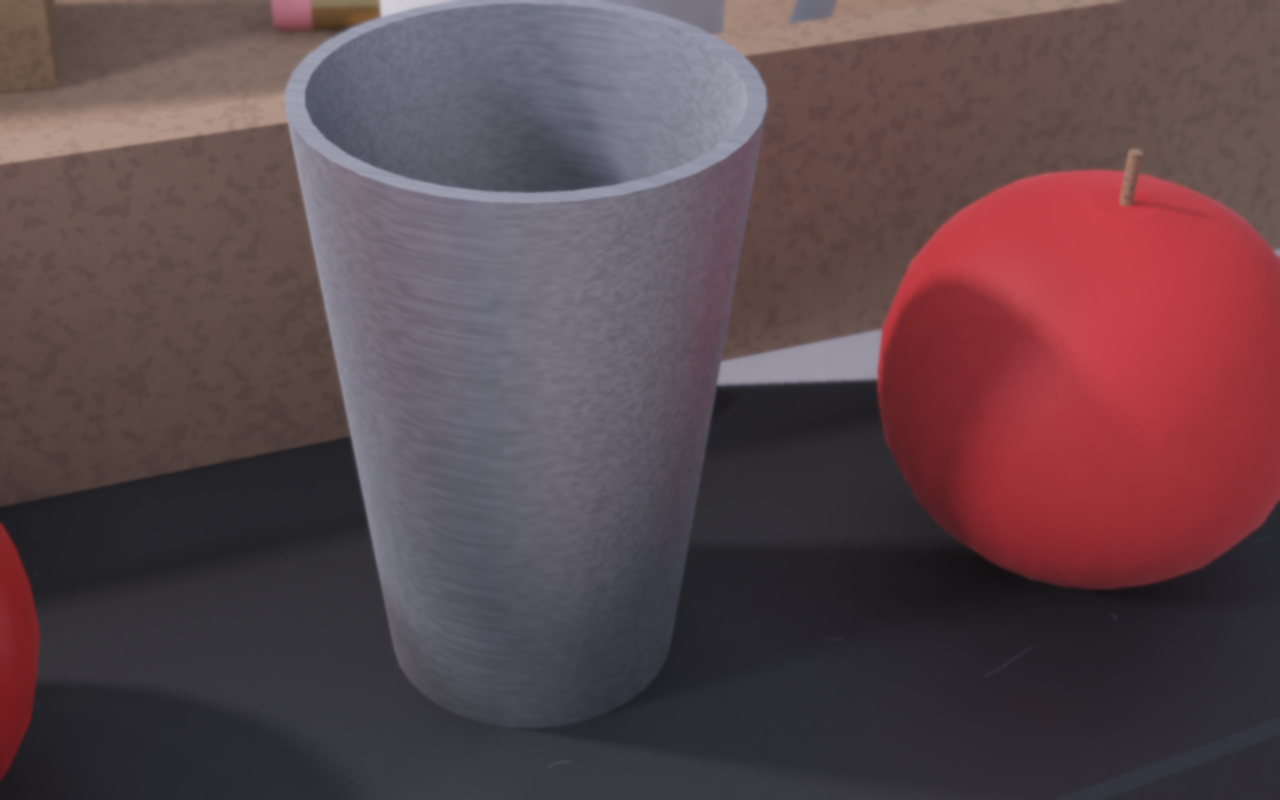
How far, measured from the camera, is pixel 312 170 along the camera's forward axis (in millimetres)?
281

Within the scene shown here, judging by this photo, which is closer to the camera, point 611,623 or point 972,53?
point 611,623

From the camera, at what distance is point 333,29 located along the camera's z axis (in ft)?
1.884

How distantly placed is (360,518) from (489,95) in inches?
3.89

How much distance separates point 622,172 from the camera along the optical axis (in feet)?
1.095

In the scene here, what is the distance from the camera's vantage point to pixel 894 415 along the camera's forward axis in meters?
0.356

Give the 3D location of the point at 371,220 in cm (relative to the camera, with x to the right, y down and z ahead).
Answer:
(-3.9, -2.6, 27.4)

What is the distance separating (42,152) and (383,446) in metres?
0.097

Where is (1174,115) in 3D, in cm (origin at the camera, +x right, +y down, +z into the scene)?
(12.5, -6.7, 44.6)

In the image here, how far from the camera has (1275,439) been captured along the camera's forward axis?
0.334 metres

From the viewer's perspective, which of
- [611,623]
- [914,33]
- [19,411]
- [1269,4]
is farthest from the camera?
[1269,4]

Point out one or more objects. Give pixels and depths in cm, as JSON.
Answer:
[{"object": "cup", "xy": [528, 326], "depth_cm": 27.8}]

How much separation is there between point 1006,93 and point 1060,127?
1.9cm

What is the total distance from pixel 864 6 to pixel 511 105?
0.969ft

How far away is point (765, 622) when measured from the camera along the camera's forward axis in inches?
14.20

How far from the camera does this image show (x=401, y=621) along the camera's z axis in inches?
13.17

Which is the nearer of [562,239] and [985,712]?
[562,239]

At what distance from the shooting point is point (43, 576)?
0.367 m
